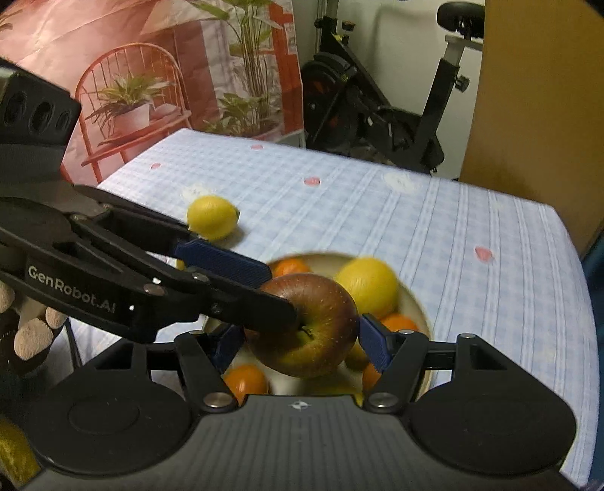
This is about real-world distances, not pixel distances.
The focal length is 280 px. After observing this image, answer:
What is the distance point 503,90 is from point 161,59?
100.1 centimetres

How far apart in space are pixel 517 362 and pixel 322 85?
1.244 meters

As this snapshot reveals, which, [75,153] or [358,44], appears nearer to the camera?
[75,153]

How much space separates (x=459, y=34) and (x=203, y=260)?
96.3 centimetres

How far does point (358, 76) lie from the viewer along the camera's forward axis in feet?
3.136

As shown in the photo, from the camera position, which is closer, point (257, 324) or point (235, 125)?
point (257, 324)

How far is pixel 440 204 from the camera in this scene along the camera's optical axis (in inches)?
14.26

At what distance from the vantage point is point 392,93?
1159 millimetres

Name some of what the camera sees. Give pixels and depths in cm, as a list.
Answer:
- exercise bike (381, 113): 78.6 cm

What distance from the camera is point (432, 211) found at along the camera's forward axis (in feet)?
1.157

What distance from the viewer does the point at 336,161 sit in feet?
1.515

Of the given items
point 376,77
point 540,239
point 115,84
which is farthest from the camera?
point 376,77

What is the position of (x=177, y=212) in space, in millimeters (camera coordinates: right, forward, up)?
(-187, 399, 53)

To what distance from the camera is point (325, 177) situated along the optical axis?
427 mm

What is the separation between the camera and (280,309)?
0.380 ft

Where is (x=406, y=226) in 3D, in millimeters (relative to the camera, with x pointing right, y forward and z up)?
(134, 336, 27)

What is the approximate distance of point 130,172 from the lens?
53.2 cm

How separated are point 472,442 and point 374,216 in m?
0.333
